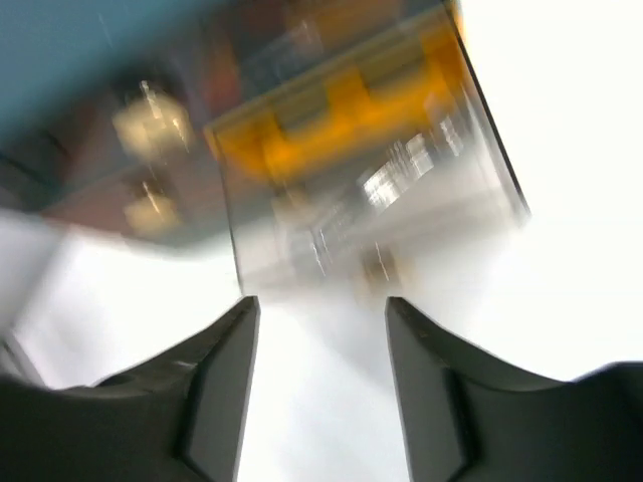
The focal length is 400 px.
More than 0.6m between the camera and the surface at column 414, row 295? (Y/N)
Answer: N
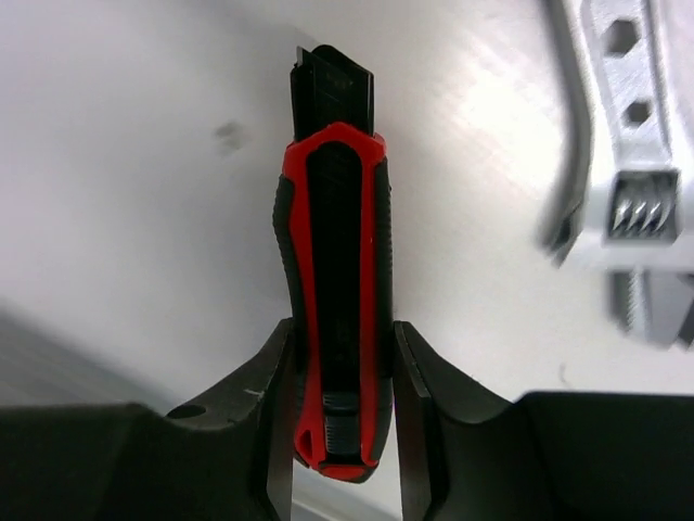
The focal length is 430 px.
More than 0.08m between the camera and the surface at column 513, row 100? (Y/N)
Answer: Y
